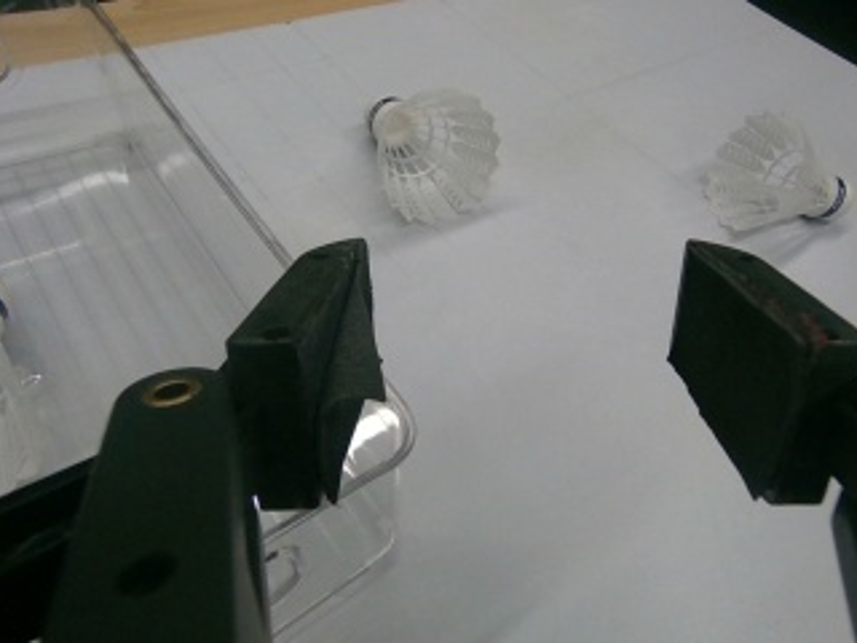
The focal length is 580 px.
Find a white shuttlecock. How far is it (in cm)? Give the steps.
Position in the image: (429, 127)
Edges: (423, 91), (455, 216)
Apparent span = sqrt((455 - 423)^2 + (216 - 91)^2) = 129 px
Physical span: about 6.1 cm
Distance from the camera = focal length * physical span / apparent span = 580 * 6.1 / 129 = 27.4 cm
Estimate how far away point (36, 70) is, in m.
0.308
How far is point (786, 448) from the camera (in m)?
0.081
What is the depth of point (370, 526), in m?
0.189
